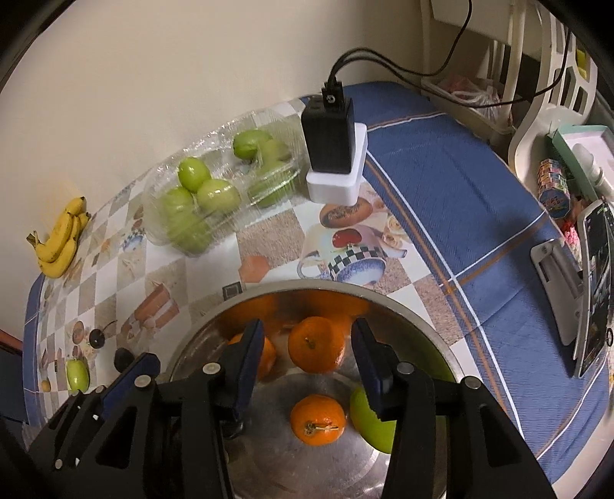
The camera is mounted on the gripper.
the green fruit seen at column 368, row 420 depth value: 11.7 cm
measured depth of the blue cloth seen at column 461, row 200: 20.4 cm
the steel bowl seen at column 422, row 326 ↔ the white block seen at column 334, row 186 distance: 14.4 cm
estimated depth of the steel bowl seen at column 422, row 326: 13.6 cm
the white block seen at column 334, row 186 camera distance: 20.9 cm
line length the spot at column 367, row 119 to the green fruit seen at column 368, row 420: 35.7 cm
